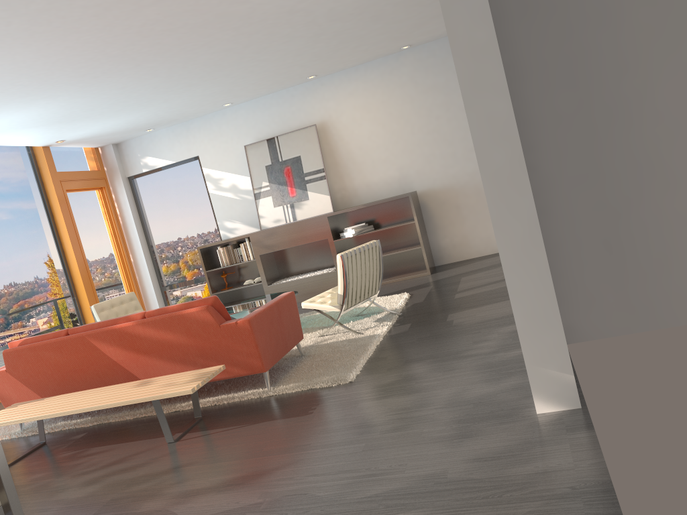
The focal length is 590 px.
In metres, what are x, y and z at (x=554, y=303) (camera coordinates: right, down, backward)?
(1.05, 0.25, -2.96)

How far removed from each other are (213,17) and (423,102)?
13.2 ft

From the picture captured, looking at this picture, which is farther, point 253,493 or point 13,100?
point 13,100

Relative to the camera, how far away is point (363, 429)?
136 inches

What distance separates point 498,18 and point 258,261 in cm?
579

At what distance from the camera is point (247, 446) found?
3644mm

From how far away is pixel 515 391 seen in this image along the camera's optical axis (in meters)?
3.43

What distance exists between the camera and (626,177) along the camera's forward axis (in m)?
3.74

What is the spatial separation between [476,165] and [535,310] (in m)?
5.80

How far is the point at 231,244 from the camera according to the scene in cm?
952

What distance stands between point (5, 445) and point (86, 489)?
2018 millimetres

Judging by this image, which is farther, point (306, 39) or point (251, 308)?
point (306, 39)

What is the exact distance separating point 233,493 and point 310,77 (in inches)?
267

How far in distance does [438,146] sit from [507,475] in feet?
21.5

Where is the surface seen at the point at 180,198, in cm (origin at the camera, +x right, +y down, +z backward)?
(-270, -90, -988)

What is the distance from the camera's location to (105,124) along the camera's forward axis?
8.29 meters

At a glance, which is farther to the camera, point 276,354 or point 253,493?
point 276,354

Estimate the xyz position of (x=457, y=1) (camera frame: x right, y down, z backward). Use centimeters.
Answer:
(55, -121, -286)

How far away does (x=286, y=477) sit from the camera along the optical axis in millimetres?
3082

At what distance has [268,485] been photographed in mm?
3053

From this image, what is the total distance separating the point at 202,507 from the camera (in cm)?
299

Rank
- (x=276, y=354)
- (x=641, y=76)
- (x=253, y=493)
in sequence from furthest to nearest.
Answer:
1. (x=276, y=354)
2. (x=641, y=76)
3. (x=253, y=493)

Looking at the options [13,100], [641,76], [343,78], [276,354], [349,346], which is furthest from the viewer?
[343,78]
